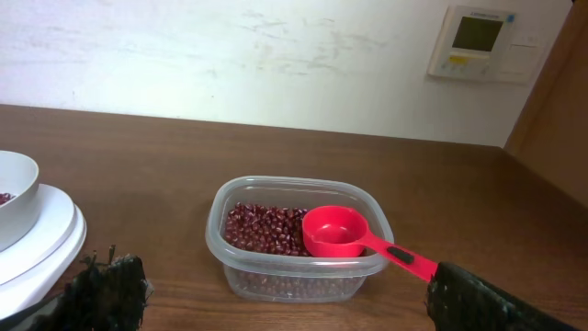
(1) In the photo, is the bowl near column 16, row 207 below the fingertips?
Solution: no
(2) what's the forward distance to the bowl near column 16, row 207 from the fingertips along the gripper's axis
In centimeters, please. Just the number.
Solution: 12.3
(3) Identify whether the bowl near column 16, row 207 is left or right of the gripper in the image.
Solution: left
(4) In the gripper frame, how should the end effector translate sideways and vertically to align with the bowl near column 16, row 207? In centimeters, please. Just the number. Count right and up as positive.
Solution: [-21.6, -5.5]
